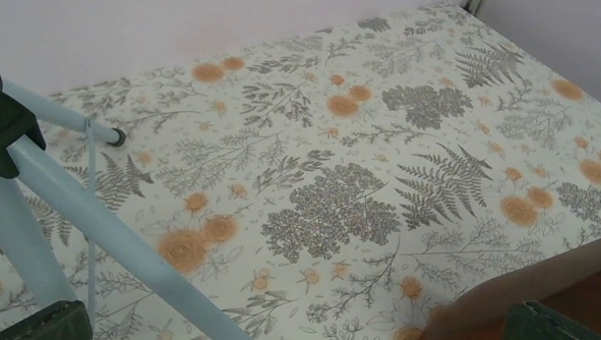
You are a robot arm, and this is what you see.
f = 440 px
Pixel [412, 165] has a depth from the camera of 20 inches.
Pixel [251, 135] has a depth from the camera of 20 inches.
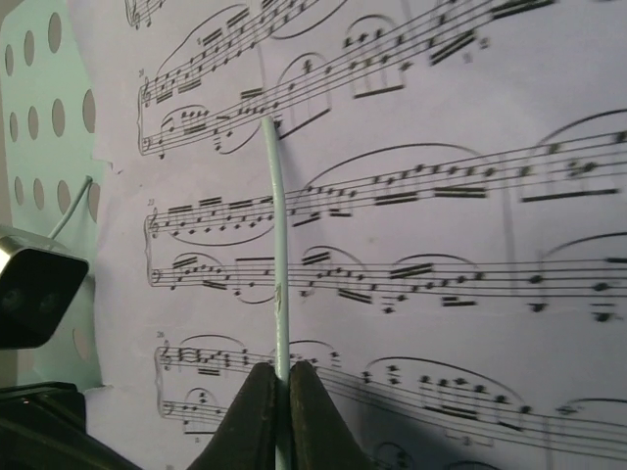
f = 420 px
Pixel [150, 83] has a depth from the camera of 6 inches.
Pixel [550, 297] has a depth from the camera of 3 inches.
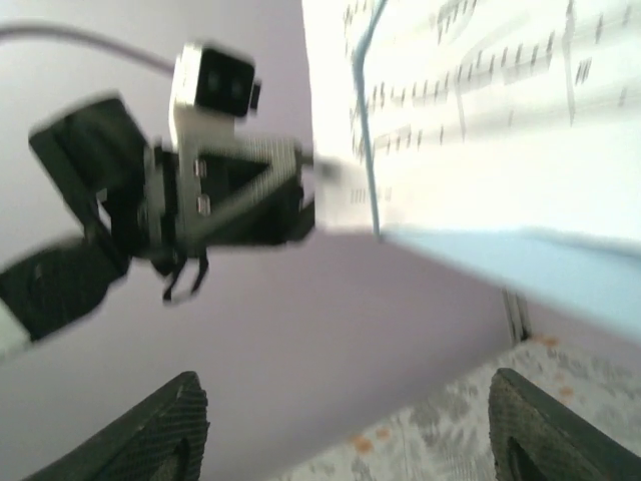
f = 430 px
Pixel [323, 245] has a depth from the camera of 28 inches.
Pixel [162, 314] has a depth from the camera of 26 inches.
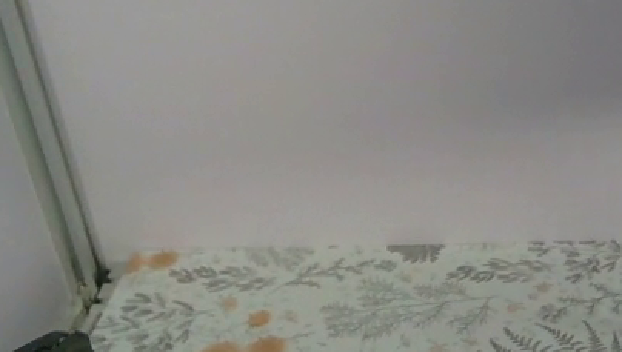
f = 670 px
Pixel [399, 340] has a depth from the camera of 23 inches.
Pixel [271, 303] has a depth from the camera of 25 inches.
